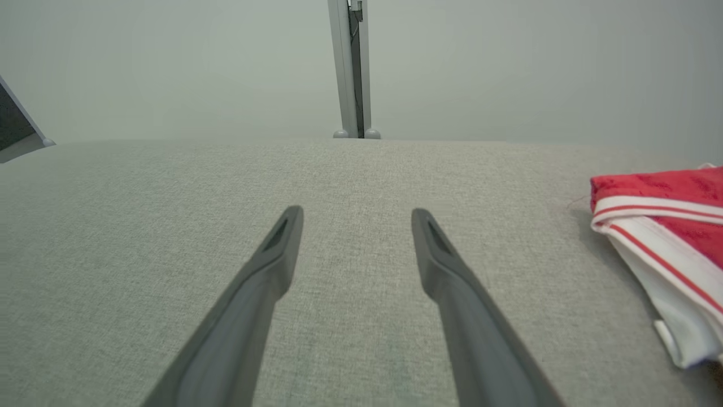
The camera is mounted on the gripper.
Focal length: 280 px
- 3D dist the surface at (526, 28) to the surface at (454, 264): 60.4 cm
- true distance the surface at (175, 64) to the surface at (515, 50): 72.8 cm
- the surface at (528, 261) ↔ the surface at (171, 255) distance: 26.3 cm
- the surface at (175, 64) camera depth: 62.8 cm
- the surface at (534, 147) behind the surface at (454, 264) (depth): 25.6 cm
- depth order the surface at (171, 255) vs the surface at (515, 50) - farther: the surface at (515, 50)
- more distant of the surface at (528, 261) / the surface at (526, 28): the surface at (526, 28)
